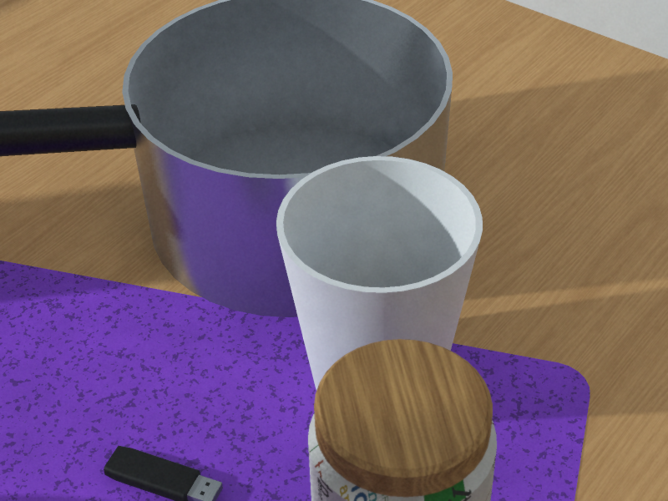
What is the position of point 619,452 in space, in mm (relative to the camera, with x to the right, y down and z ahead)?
(132, 94, 551)

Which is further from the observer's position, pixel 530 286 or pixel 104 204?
pixel 104 204

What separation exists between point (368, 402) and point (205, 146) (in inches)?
13.18

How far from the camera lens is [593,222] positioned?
669 mm

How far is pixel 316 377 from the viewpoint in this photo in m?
0.564

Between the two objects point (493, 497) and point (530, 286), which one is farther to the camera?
point (530, 286)

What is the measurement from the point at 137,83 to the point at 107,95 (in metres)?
0.144

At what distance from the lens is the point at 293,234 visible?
0.536m

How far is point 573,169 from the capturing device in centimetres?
70.4

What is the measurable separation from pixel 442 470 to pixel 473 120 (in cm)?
38.0

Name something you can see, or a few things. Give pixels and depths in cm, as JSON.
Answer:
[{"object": "cup", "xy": [377, 247], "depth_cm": 57.6}, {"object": "jar", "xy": [402, 427], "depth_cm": 40.9}]

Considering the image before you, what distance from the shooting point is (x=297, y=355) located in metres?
0.599

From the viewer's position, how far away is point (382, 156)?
55.0 cm

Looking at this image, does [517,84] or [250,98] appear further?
[517,84]

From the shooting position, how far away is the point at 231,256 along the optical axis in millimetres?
595

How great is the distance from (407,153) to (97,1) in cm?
37.3

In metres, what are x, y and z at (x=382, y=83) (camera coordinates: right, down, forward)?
(0.028, -0.097, 0.694)

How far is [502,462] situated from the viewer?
54.8 cm
